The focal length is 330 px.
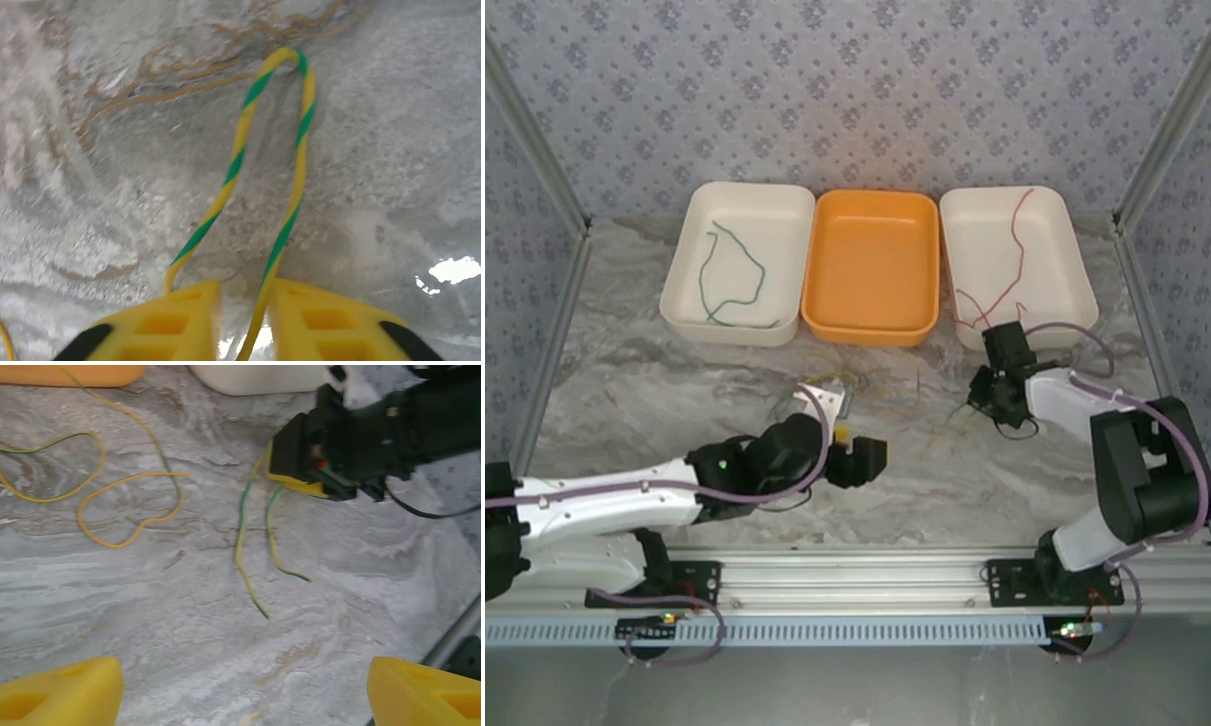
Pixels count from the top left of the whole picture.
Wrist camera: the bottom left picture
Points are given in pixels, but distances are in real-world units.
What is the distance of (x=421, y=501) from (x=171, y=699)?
0.458 m

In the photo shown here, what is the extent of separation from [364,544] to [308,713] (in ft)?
0.670

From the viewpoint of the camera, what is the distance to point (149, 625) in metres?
0.225

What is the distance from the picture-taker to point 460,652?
371mm

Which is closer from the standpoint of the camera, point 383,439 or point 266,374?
point 383,439

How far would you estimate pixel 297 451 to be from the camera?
27.8 centimetres

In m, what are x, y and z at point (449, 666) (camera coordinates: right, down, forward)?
(0.233, 0.134, 0.354)

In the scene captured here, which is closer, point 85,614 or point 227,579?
point 85,614

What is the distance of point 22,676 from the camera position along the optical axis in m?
0.180

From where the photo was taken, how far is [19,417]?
0.243 metres

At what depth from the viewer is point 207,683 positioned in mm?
227

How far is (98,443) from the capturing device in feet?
0.875

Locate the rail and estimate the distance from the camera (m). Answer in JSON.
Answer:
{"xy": [460, 627], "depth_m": 0.404}

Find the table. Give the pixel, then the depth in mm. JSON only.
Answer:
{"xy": [178, 627], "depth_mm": 234}

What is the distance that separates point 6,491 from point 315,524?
275mm

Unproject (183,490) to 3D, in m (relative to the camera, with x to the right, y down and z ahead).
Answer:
(-0.050, -0.048, 0.287)

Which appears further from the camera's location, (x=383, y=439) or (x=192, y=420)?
(x=192, y=420)

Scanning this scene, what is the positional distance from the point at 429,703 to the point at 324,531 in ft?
0.977

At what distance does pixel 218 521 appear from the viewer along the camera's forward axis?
0.959ft
